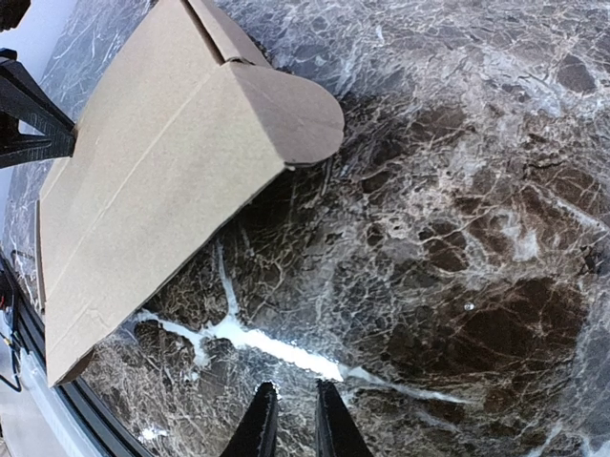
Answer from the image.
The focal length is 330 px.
line length the point at (399, 93) to the point at (117, 325) (centimeters) = 13.5
measured distance the point at (456, 43) to the point at (517, 108) (centimeters) = 3.7
the point at (117, 325) depth value (centimeters) = 9.6
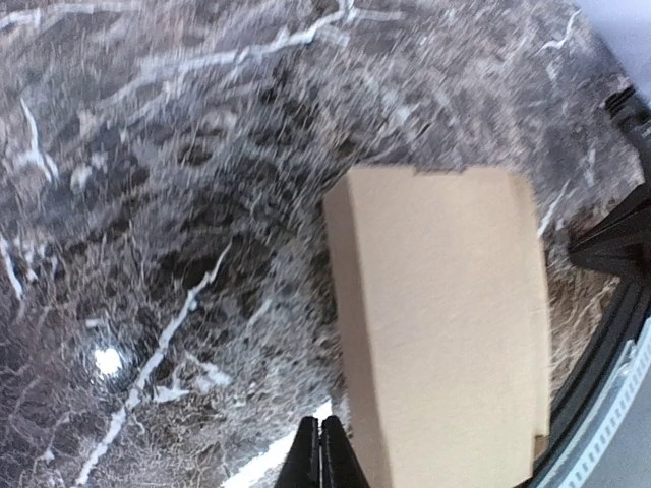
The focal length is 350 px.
line length the point at (32, 270) to the point at (369, 359) (centimeters) = 18.8
measured distance the point at (39, 341) to the point at (240, 116) (centimeters) = 17.7
the point at (98, 127) depth value (centimeters) = 17.2
